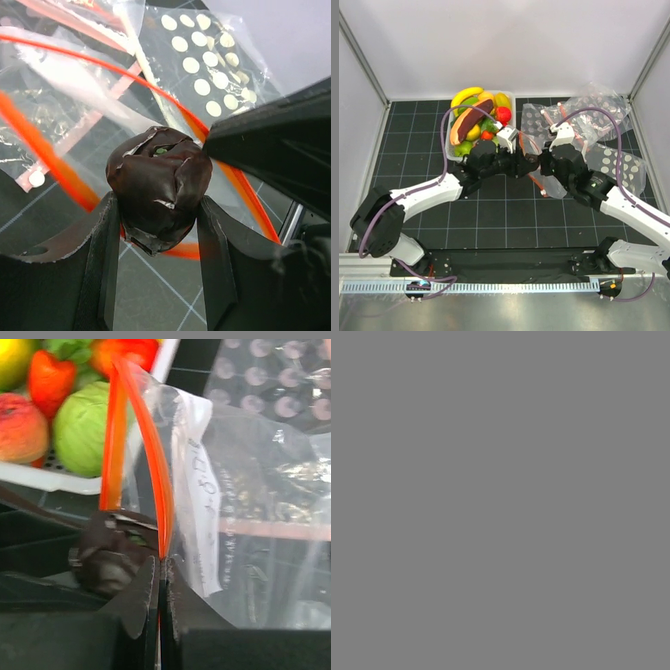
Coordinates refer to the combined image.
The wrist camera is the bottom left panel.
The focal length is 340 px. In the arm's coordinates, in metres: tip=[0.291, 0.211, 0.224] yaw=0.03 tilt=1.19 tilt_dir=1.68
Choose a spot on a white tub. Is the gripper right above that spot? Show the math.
White tub: at (75, 479)
Going straight down, the gripper lands at: (204, 604)
Gap right in the picture ≈ -0.097 m
Gap up in the picture ≈ 0.097 m
Picture right, in the arm's axes = (cos(yaw), sin(yaw)) = (cos(0.03), sin(0.03)) = (1.000, 0.030)
Picture up, in the arm's axes = (-sin(yaw), cos(yaw)) = (-0.030, 1.000)
Move = gap right · picture right + gap up · picture up = -0.097 · (1.000, 0.030) + 0.097 · (-0.030, 1.000) = (-0.100, 0.094) m
New position = tip + move = (0.291, 0.211) + (-0.100, 0.094) = (0.191, 0.305) m
Length of the move = √((-0.100)² + 0.094²) = 0.137 m
Lined up (within 0.02 m)? 0.137 ≥ 0.02, so no
